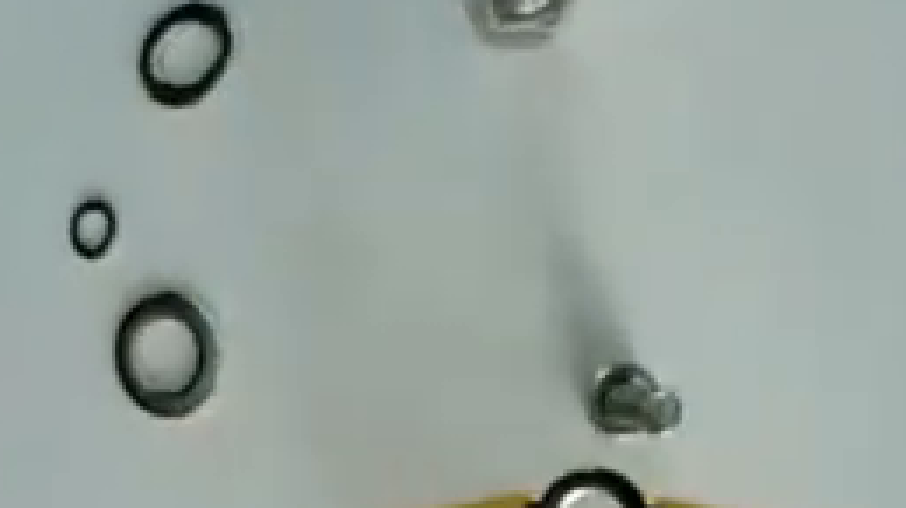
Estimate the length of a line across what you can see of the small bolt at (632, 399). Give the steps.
True span ≈ 2.4 cm
Edges: (589, 399), (680, 399)
Apparent span = 680 - 589 = 91 px
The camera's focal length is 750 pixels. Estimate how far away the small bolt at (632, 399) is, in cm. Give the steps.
Distance from the camera = focal length × true span / apparent span = 750 × 2.4 / 91 = 19.8 cm
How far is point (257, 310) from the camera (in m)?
0.191
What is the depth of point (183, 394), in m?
0.182
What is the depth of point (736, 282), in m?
0.201
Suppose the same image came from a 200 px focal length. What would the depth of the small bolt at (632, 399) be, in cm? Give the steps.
Distance from the camera = focal length × true span / apparent span = 200 × 2.4 / 91 = 5.3 cm
